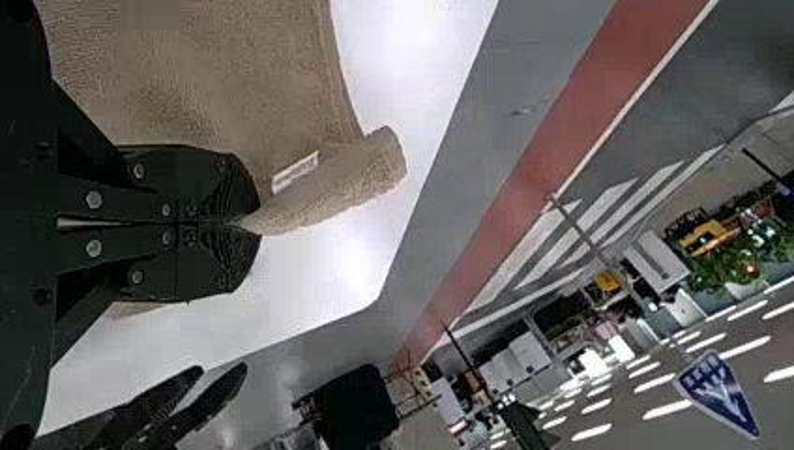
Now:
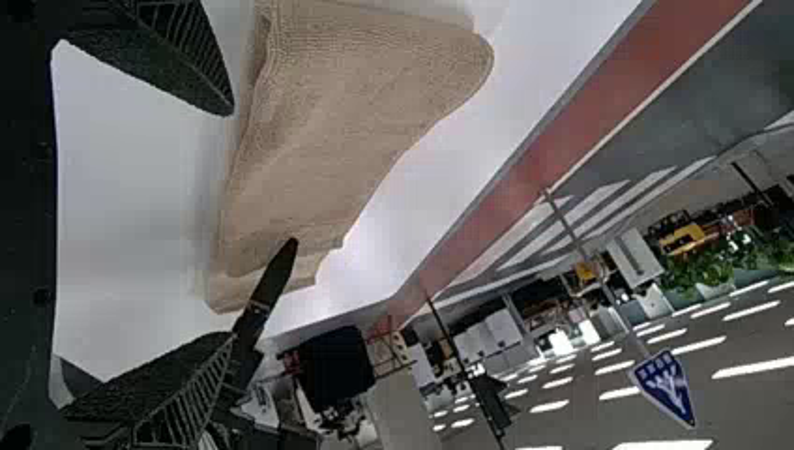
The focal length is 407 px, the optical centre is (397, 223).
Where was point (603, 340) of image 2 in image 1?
[638, 355]
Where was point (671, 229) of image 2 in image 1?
[689, 229]
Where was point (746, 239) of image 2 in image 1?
[770, 231]
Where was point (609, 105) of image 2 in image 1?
[604, 95]
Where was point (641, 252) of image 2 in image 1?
[662, 254]
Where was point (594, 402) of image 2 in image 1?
[638, 423]
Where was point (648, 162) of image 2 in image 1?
[655, 157]
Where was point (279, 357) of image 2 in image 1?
[295, 406]
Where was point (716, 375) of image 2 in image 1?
[768, 379]
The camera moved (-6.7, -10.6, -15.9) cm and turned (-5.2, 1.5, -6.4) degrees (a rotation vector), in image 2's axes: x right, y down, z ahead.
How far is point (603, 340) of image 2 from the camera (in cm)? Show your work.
Match in image 1: (638, 355)
Lens distortion: small
Corrected for the turn = (638, 355) rotated by (5.2, -1.5, 6.4) degrees = (604, 338)
Parallax in y = 338 - 340 = -2 px, too small to triangulate
Depth by eye ~ 1030.7 cm
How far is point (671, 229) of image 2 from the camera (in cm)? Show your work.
Match in image 1: (689, 229)
Lens distortion: small
Corrected for the turn = (689, 229) rotated by (5.2, -1.5, 6.4) degrees = (673, 224)
Parallax in y = 224 - 229 = -5 px, too small to triangulate
Depth by eye ~ 809.0 cm
